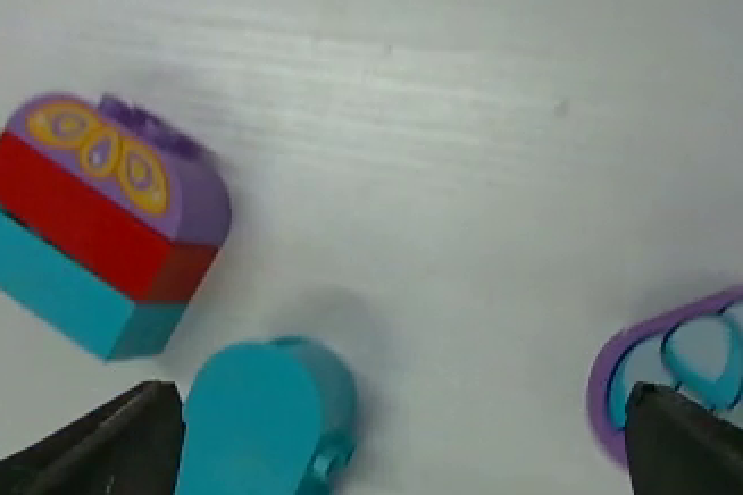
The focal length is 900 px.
Q1. Would lifting the purple lego located at (117, 146) straight up in the picture leave it on the left side of the image?
a) no
b) yes
A1. b) yes

Q2. If this photo were rotated 180 degrees, which side would the purple lego located at (117, 146) be on, right or left?
a) left
b) right
A2. b) right

Q3. If the teal brick located at (71, 298) were slid sideways to the farther side edge of the photo, which edge would it reach, right or left?
a) left
b) right
A3. b) right

